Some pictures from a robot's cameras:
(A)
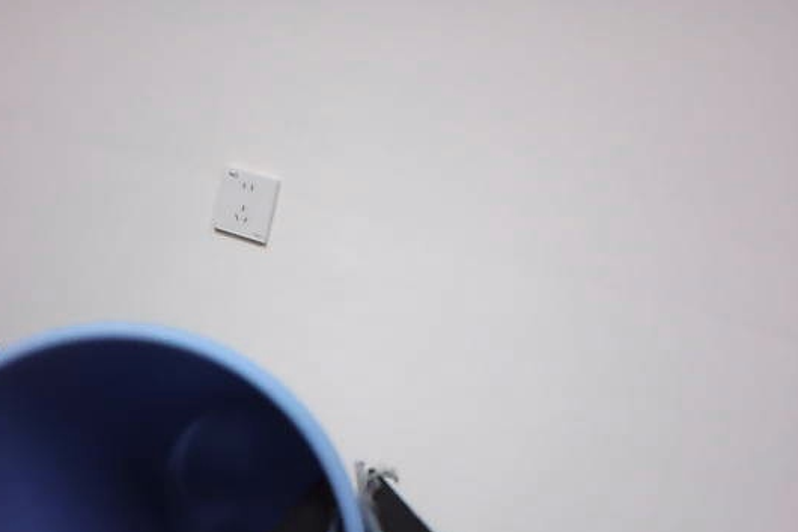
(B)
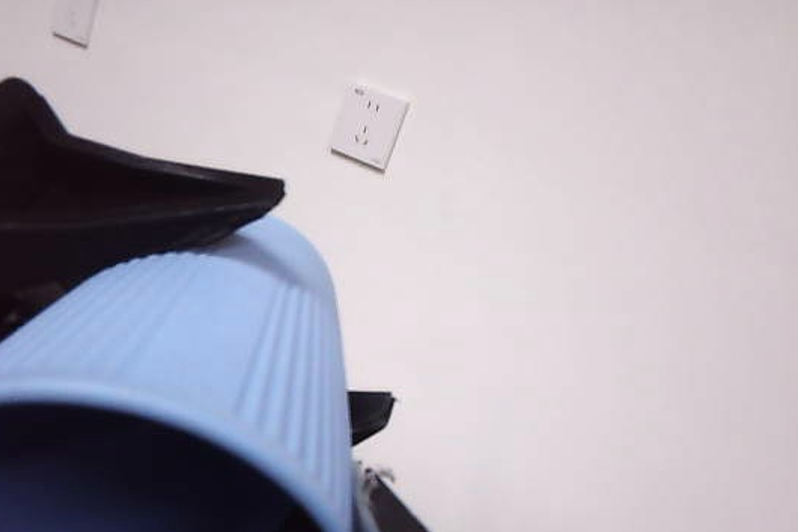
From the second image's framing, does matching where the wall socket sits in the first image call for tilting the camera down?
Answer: No.
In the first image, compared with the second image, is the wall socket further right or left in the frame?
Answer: Left.
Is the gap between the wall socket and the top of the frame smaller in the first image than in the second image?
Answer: No.
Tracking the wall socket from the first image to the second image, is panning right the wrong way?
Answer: No.
